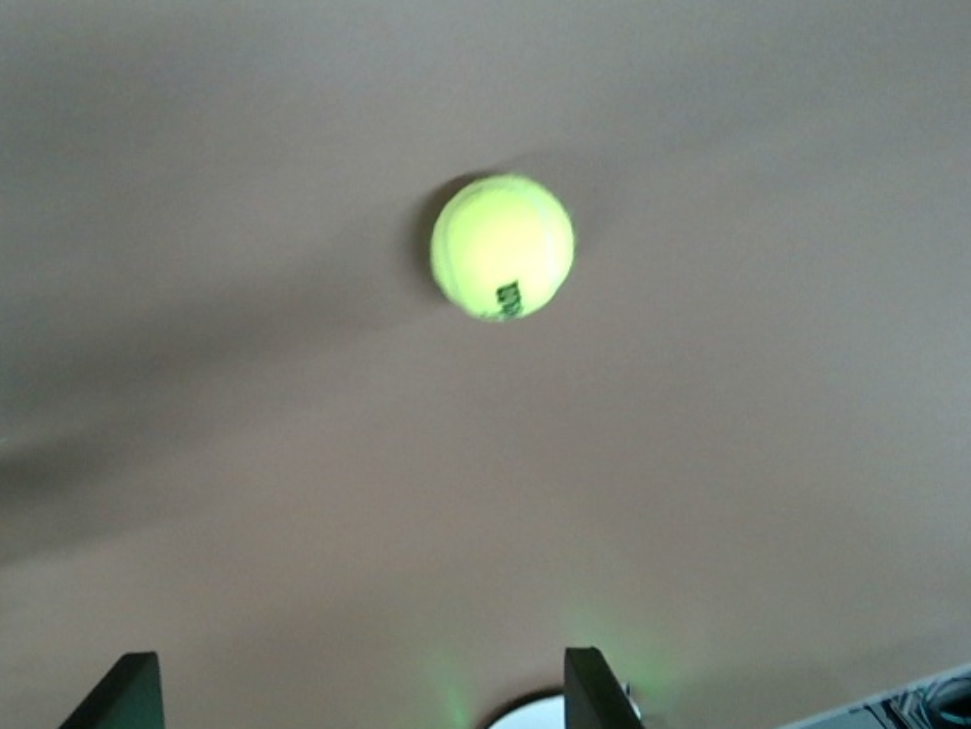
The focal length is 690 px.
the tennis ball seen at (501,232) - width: 6.6 cm
